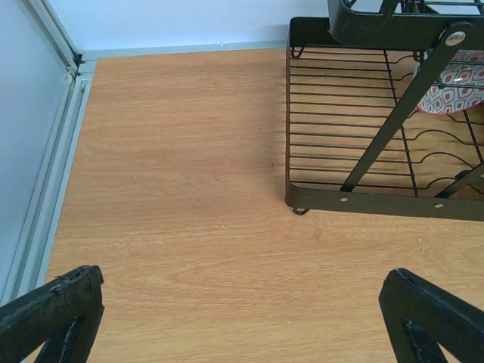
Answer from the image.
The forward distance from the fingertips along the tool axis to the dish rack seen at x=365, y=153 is 155 millimeters.
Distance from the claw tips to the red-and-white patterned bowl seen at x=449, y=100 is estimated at 379 millimeters.
